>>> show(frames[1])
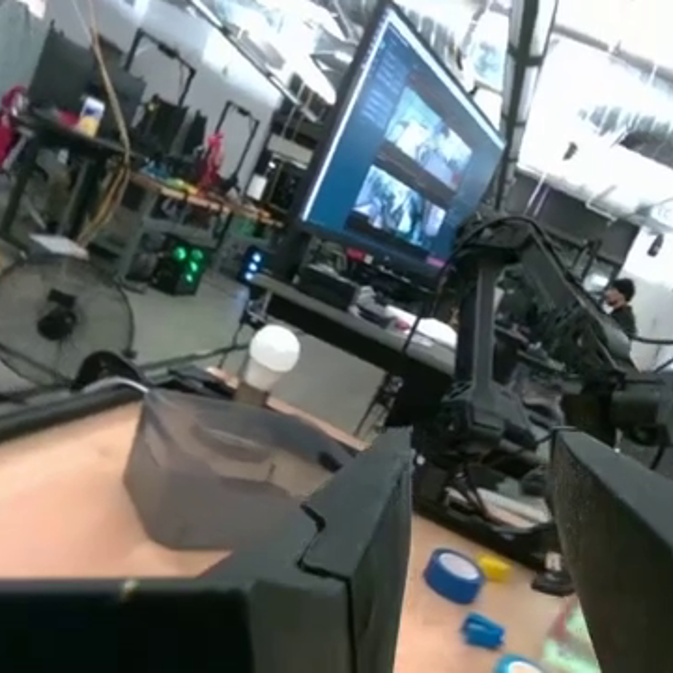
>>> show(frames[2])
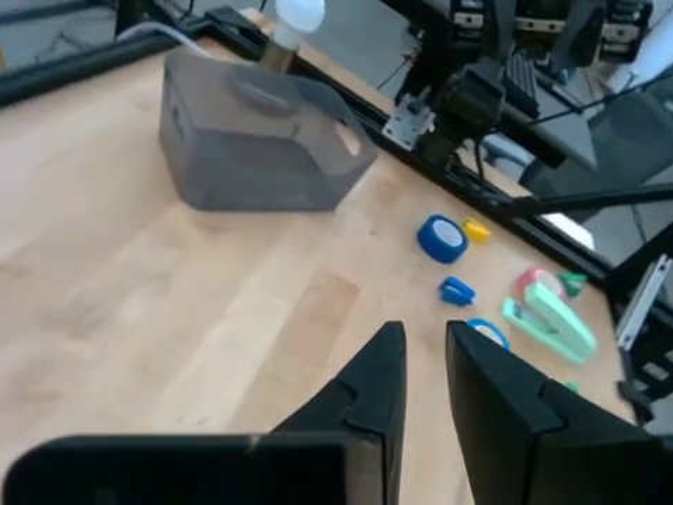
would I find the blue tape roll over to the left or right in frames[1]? Right
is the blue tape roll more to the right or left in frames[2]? Right
